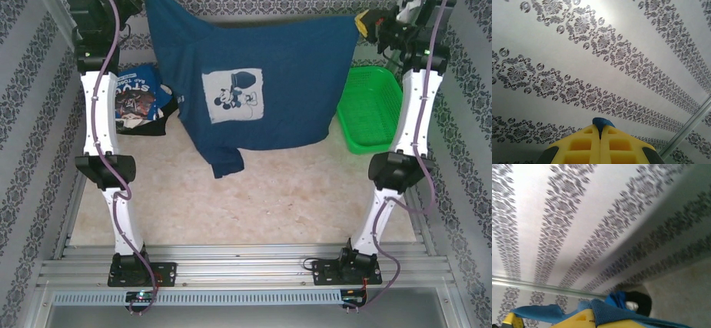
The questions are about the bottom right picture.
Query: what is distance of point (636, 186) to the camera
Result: 0.319 metres
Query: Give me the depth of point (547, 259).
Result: 0.636 metres
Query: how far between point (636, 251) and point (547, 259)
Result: 0.331 metres
